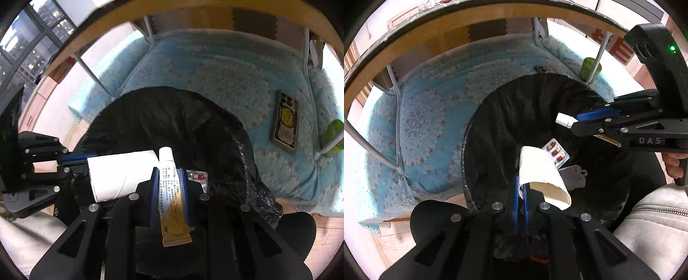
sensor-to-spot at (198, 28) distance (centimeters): 41.2
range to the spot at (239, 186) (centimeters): 9.4
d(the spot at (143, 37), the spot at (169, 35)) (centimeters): 18.9
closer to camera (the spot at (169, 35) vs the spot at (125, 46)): spot at (169, 35)
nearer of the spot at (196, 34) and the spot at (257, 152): spot at (257, 152)
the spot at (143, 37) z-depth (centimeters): 56.0
